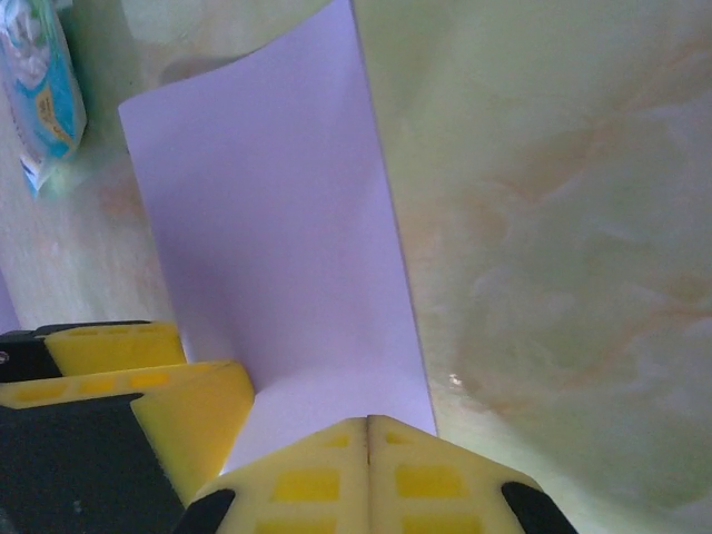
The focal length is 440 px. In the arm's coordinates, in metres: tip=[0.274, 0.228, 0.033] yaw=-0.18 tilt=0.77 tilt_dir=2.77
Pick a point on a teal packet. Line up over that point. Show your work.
Teal packet: at (40, 86)
Spot straight below the gripper: (424, 395)
Offset right in the image ~ -0.181 m
Offset up in the image ~ 0.086 m
Image right, in the arm's axes = (cos(yaw), sin(yaw)) = (cos(-0.18), sin(-0.18)) = (0.984, -0.179)
Image up, in the arm's axes = (-sin(yaw), cos(yaw)) = (0.179, 0.984)
Move = offset right * image right + offset up * image up = -0.181 * (0.984, -0.179) + 0.086 * (0.179, 0.984) = (-0.163, 0.117) m
Goal = tip + move = (0.274, 0.228) + (-0.163, 0.117) = (0.111, 0.345) m
Length of the move = sqrt((-0.163)**2 + 0.117**2) = 0.201 m
Lined up before the move (within 0.02 m)? 0.201 >= 0.02, so no
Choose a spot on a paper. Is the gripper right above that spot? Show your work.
Paper: at (256, 152)
Spot straight below the gripper: (424, 395)
Offset right in the image ~ -0.057 m
Offset up in the image ~ 0.058 m
Image right, in the arm's axes = (cos(yaw), sin(yaw)) = (cos(-0.18), sin(-0.18)) = (0.984, -0.179)
Image up, in the arm's axes = (-sin(yaw), cos(yaw)) = (0.179, 0.984)
Move = offset right * image right + offset up * image up = -0.057 * (0.984, -0.179) + 0.058 * (0.179, 0.984) = (-0.046, 0.067) m
Goal = tip + move = (0.274, 0.228) + (-0.046, 0.067) = (0.228, 0.295) m
Length of the move = sqrt((-0.046)**2 + 0.067**2) = 0.081 m
Lined up (within 0.02 m)? 0.081 >= 0.02, so no
